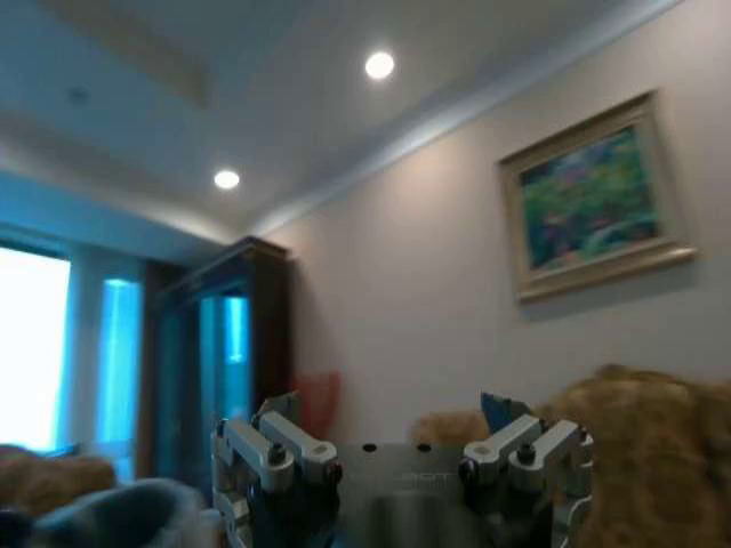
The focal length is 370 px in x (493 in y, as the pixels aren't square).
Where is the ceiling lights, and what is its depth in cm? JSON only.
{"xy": [382, 65], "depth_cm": 231.3}
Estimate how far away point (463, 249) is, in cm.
234.8
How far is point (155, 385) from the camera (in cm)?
367.9
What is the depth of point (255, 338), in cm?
279.9
